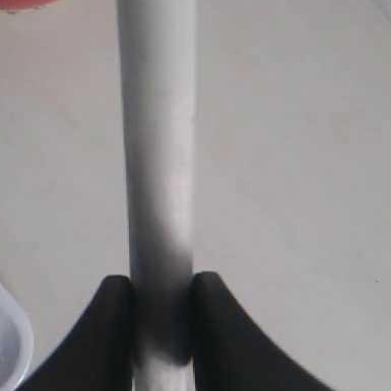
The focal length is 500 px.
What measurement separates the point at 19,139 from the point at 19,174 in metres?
0.018

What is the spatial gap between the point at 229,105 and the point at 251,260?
0.095m

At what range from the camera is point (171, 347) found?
11.0 cm

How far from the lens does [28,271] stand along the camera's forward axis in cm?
26.0

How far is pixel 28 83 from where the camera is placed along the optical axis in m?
0.259

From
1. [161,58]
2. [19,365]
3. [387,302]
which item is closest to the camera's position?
[161,58]

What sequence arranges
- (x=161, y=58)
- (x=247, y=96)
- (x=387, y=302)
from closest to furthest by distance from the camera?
(x=161, y=58) < (x=247, y=96) < (x=387, y=302)

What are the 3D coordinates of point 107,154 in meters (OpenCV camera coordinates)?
(-0.049, -0.023, 0.276)

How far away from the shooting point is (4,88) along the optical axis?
25.4 centimetres

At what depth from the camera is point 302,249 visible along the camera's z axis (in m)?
0.322

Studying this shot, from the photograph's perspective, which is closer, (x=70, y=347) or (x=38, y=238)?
(x=70, y=347)

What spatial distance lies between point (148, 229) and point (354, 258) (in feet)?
0.865

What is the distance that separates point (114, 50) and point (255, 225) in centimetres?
13.4

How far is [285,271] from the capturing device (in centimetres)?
31.7

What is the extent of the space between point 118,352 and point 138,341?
0.076 ft

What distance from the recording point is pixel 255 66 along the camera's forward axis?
1.025ft

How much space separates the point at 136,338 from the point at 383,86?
0.979 feet

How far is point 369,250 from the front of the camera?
0.342m

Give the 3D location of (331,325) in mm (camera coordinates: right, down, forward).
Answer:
(85, 81, 329)

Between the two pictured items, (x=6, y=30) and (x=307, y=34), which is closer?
(x=6, y=30)

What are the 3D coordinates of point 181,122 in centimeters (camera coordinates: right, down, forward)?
(-0.3, -1.4, 9.2)

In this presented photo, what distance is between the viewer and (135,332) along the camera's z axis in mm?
109

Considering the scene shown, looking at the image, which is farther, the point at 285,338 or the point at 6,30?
the point at 285,338
